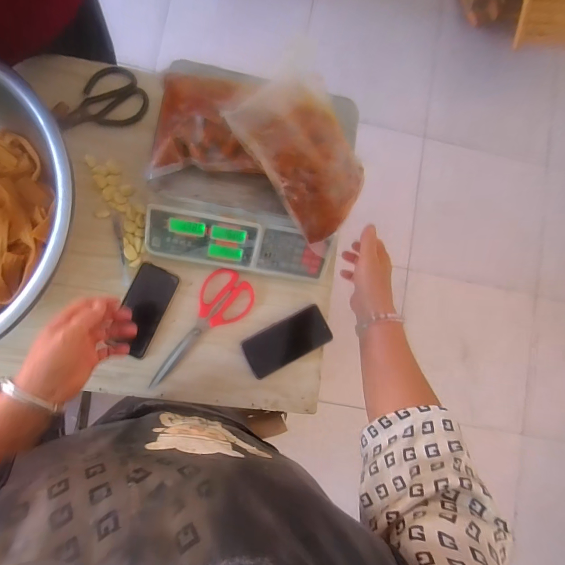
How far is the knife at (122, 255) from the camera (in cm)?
60.3
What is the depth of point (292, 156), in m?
0.426
